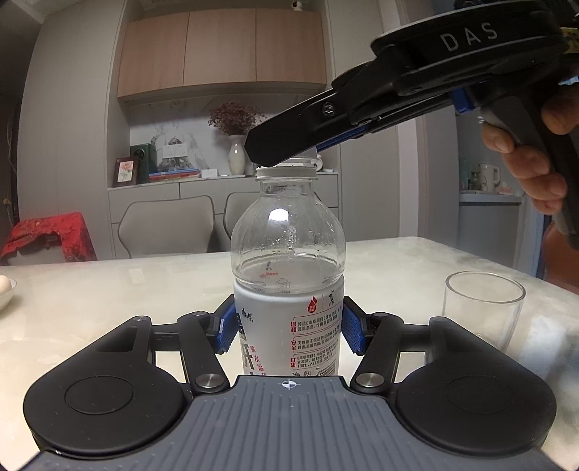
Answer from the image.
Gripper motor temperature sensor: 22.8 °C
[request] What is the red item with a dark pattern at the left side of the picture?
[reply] It appears to be a piece of red patterned fabric.
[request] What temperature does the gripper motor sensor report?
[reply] 22.8 °C
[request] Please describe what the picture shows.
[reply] A black gripper is positioned around a clear bottle with a white label on a pale table, with a kitchen or dining area in the background and part of a person's hand at the right.
[request] Is the table at (109, 290) set back farther from the camera than the spot at pixel (147, 192)?
[reply] No.
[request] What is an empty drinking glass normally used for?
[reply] Holding beverages for drinking.
